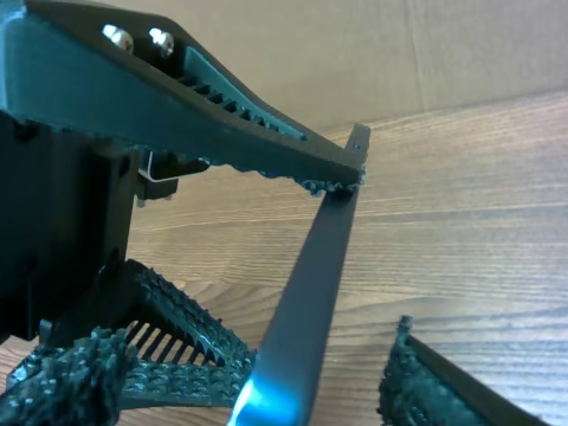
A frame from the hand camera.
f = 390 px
point <199, 136> depth from viewpoint (m):
0.07
lens-to-point <503, 24> distance (m):
0.39
point <160, 44> to point <425, 317> straight line (m):
0.30
point <160, 44> camera depth (m):
0.10
point <169, 334> depth value (m):
0.14
point <425, 317> depth value (m):
0.32
